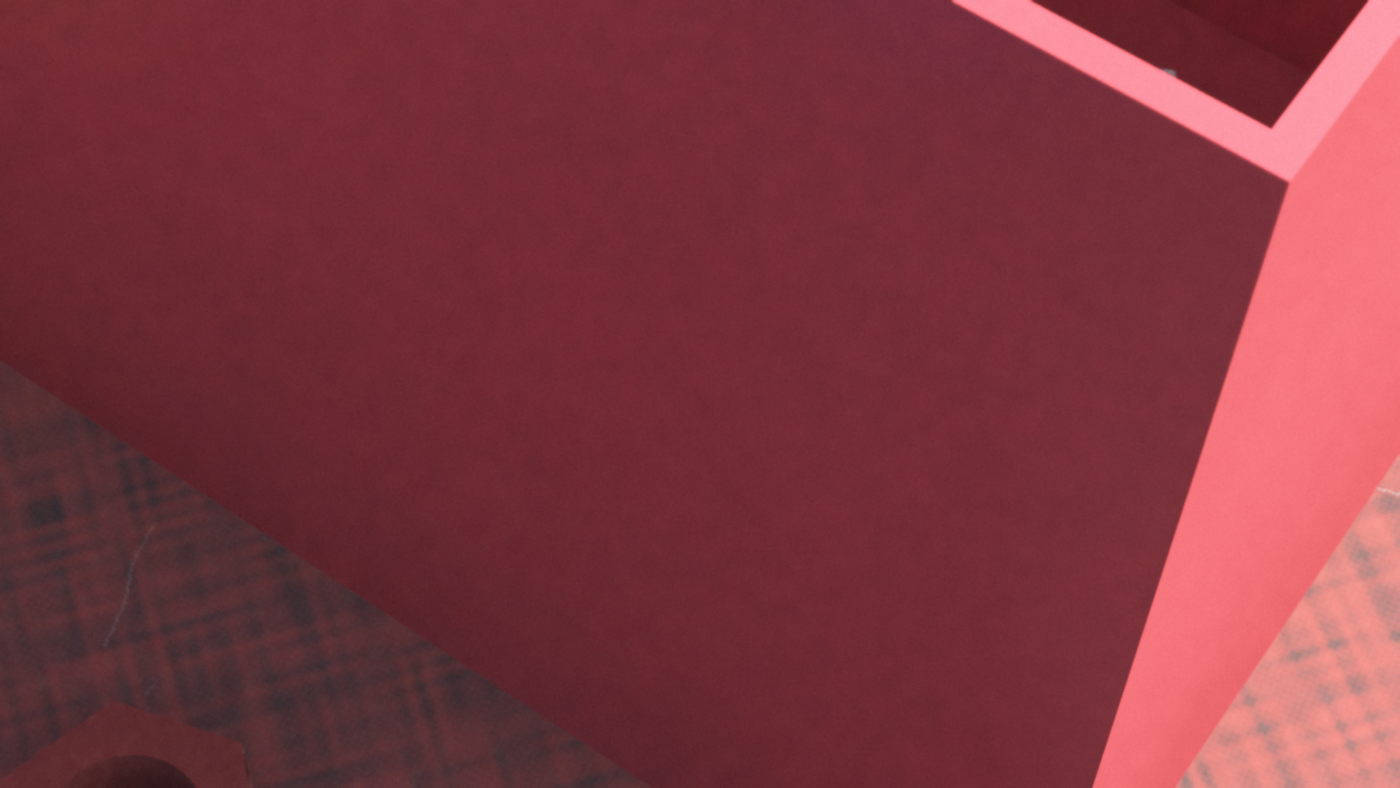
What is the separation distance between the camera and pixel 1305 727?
484 millimetres

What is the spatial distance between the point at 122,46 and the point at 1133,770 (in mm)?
175

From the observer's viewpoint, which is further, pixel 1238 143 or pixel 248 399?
pixel 248 399

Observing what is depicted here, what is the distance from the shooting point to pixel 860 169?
0.311 metres

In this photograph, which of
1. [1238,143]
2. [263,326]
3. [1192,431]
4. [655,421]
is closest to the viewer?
[1238,143]

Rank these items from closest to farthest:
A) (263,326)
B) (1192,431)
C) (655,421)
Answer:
1. (1192,431)
2. (655,421)
3. (263,326)

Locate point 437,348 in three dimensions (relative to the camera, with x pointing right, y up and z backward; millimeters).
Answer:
(-37, 6, -406)

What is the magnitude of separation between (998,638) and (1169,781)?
0.356ft

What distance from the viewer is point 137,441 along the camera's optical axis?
505 millimetres

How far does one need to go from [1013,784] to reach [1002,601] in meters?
0.044

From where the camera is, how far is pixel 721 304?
1.146 ft

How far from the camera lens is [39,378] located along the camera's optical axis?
512 mm

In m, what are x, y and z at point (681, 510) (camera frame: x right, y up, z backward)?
(-0.003, -0.016, -0.396)

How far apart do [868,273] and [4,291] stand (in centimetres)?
21.6

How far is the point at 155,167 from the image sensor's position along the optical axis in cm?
41.9

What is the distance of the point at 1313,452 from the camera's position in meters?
0.399

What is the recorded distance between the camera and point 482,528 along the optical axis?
44.1 cm

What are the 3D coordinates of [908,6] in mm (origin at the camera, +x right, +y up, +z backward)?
(21, 38, -286)

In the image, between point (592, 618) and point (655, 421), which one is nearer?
point (655, 421)

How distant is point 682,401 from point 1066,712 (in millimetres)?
63

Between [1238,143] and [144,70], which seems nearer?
[1238,143]

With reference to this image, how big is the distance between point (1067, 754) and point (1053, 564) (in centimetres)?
4.3

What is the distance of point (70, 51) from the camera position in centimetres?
40.9
